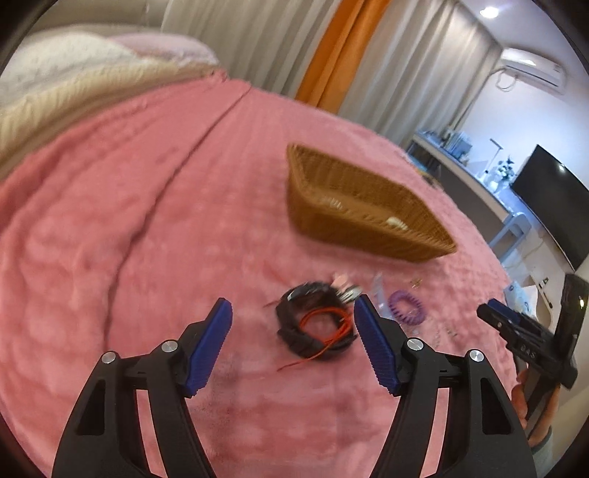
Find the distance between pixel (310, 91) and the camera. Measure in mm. About 1654 mm.
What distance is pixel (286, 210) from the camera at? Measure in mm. About 302 mm.
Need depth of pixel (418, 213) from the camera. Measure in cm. About 39.2 cm.
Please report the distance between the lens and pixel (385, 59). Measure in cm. About 141.2 cm.
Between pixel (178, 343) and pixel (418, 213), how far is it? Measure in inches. About 17.3 in.
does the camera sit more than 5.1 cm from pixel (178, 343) Yes.
